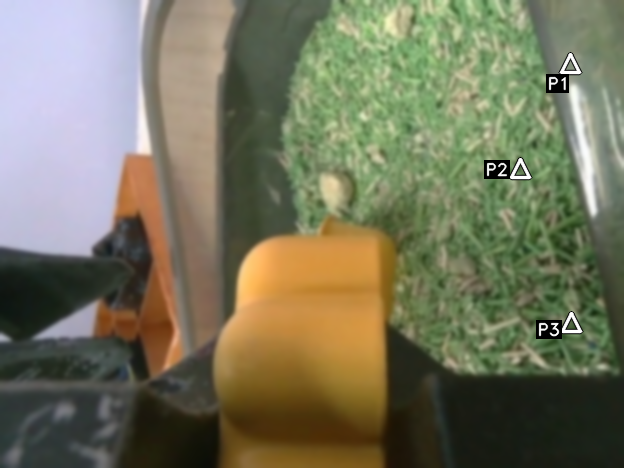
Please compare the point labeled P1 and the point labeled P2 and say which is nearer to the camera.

point labeled P1

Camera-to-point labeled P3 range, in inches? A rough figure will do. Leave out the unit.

6

